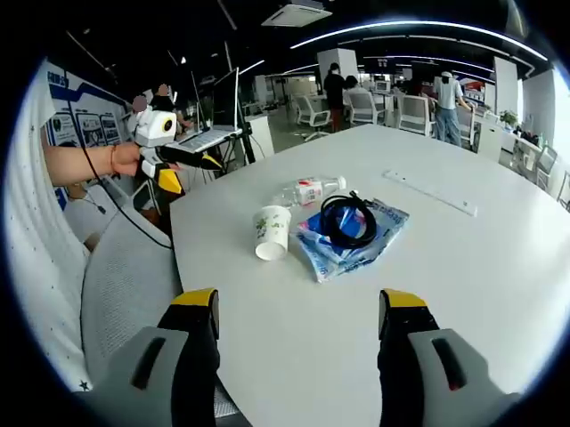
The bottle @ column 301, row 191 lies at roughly 41 cm from the camera.
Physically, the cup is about 10 cm in length.
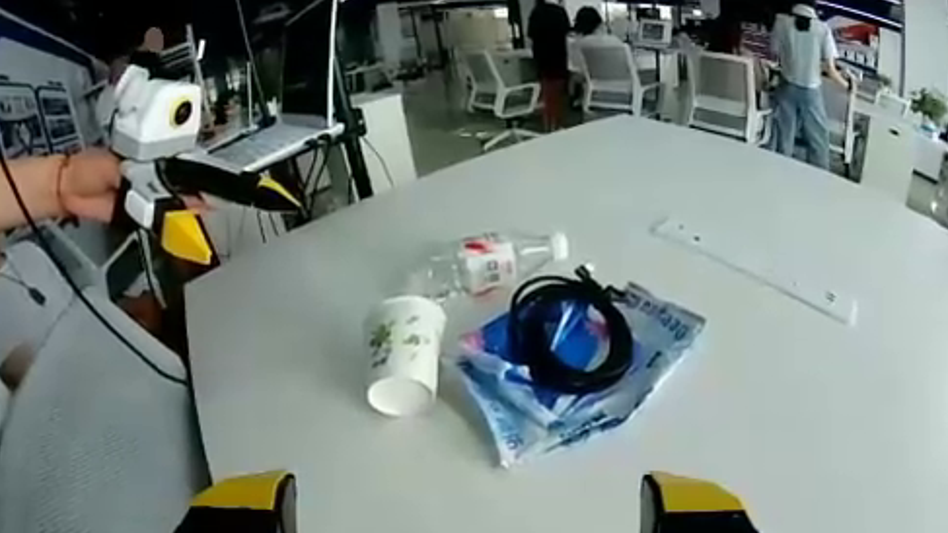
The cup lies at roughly 32 cm from the camera.
